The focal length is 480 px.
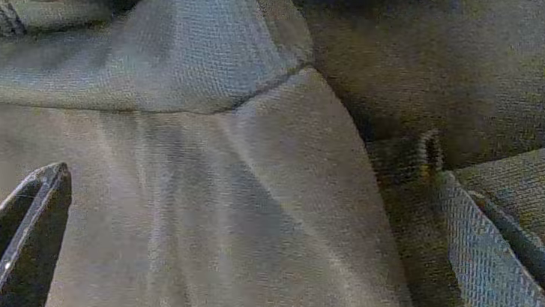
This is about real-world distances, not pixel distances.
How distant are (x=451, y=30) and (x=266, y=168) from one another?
0.073 metres

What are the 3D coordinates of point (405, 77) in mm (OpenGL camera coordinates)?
(40, 23, -155)

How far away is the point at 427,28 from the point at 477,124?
3.2 cm

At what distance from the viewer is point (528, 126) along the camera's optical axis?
14.1cm

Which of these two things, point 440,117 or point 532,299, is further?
point 440,117

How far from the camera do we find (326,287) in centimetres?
13.5

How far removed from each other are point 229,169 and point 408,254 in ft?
0.202

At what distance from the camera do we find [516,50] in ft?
0.469

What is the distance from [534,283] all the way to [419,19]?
9.3cm

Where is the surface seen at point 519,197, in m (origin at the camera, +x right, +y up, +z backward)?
(0.057, -0.011, -0.120)

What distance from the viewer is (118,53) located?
156 millimetres

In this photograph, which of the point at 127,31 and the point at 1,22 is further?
the point at 1,22

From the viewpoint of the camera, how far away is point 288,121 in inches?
4.51

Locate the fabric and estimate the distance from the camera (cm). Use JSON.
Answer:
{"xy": [214, 284], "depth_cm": 15.6}

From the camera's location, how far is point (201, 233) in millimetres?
162

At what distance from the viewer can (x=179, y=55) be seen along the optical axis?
0.128 meters

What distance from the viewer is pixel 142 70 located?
145 millimetres

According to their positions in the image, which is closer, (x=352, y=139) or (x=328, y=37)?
(x=352, y=139)
